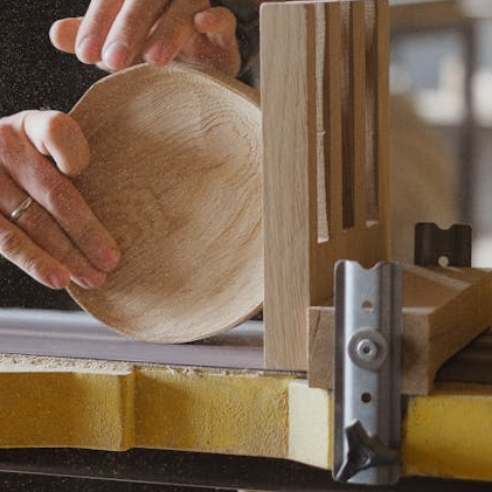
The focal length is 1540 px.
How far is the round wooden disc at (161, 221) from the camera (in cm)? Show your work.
Edges: (167, 65), (166, 343)
True size ≈ 20.0 cm
Size in the image = √((167 - 166)² + (343 - 65)²) = 278 px
Depth = focal length × true size / size in the image = 1540 × 20.0 / 278 = 110.8 cm
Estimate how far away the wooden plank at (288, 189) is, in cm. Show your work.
Edges: (288, 3), (288, 371)
True size ≈ 22.9 cm
Size in the image = 371 - 3 = 368 px
Depth = focal length × true size / size in the image = 1540 × 22.9 / 368 = 95.8 cm
